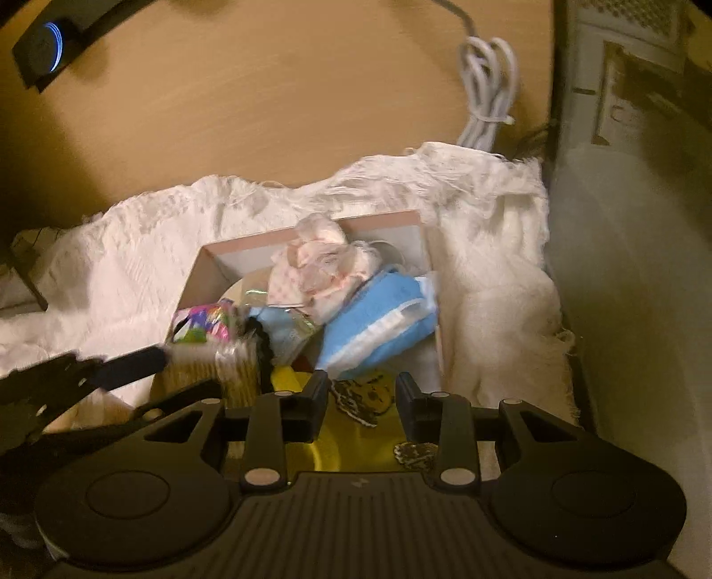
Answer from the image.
### Is the shallow cardboard box seen at [249, 244] or the blue soft pack seen at [378, 321] the nearer one?
blue soft pack

### Find the distance between the colourful packet seen at [205, 322] and the camera. Report lengths in cm.
19.2

### How far would I have to move to get from point [294, 68] to the blue soft pack seen at [378, 321] in a straight line, in cm?
20.6

